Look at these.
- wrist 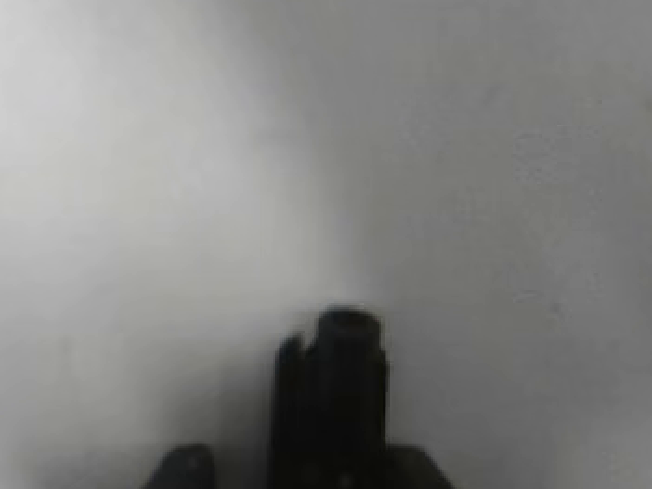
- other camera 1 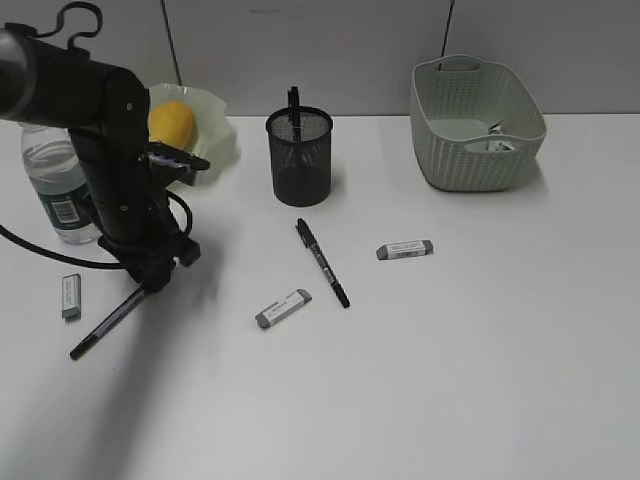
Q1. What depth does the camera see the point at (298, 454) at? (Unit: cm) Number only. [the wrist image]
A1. 11.1

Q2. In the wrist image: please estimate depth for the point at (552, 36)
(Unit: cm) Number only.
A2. 9.8

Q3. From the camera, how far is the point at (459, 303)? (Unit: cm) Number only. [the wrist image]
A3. 10.9

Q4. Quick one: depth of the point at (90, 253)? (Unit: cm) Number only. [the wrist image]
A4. 10.6

